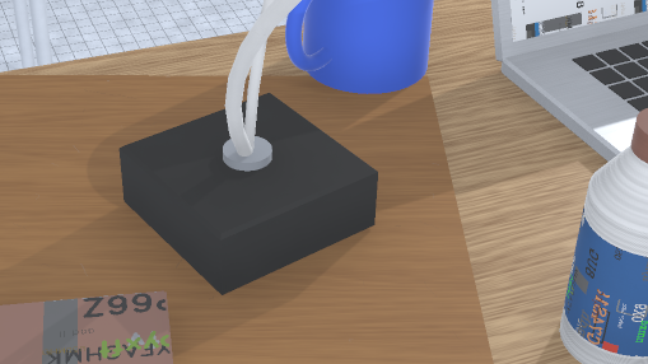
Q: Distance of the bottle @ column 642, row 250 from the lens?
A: About 49.5 cm
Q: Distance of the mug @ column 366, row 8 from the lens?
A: About 70.1 cm
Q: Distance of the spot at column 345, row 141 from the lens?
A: About 69.0 cm
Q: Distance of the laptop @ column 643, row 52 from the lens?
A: About 76.8 cm
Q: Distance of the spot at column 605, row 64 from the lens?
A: About 75.4 cm
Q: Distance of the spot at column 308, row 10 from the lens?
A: About 73.1 cm
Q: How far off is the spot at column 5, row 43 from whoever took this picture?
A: About 268.1 cm
